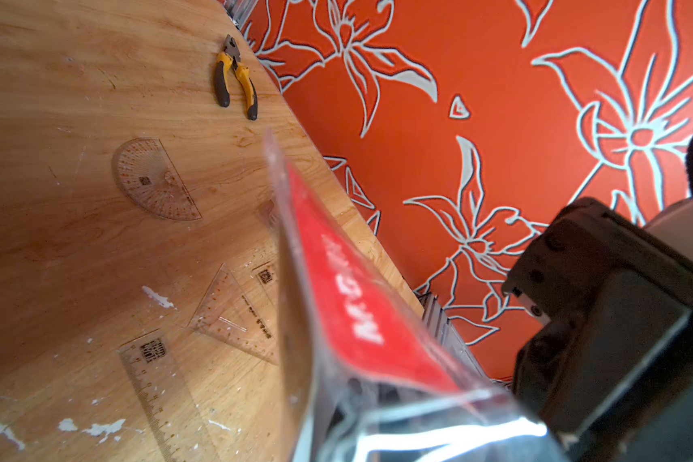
Prompt: If the protractor were slid straight up to the top edge of the photo, would it still be in the left half?
Response: yes

Prompt: After a horizontal flip of this frame, like a selfie preview, where would the protractor appear: left or right?
Response: right

